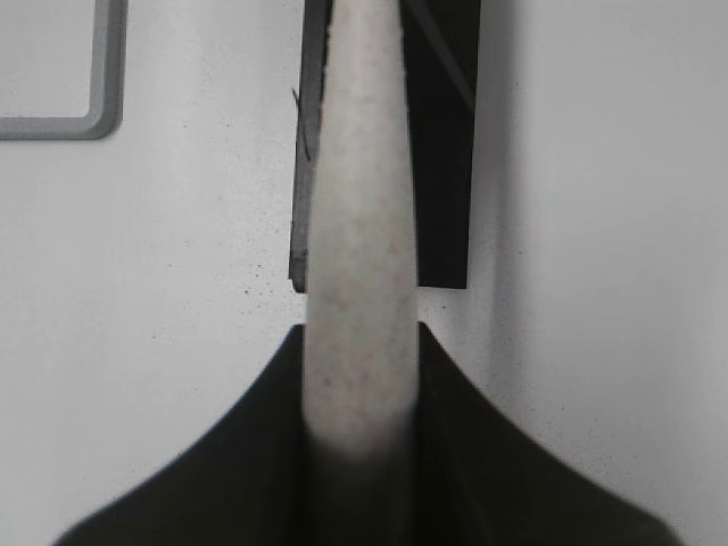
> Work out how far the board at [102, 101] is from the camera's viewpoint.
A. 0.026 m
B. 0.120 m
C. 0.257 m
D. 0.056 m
C
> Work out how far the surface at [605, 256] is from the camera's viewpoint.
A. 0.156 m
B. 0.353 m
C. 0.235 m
C
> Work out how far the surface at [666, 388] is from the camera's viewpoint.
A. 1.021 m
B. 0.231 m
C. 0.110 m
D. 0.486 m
B
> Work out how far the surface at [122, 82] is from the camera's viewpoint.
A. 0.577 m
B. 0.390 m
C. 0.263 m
C
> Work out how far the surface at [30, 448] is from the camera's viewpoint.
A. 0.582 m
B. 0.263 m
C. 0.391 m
B
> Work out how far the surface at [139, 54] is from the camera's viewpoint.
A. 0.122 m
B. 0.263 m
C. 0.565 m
B
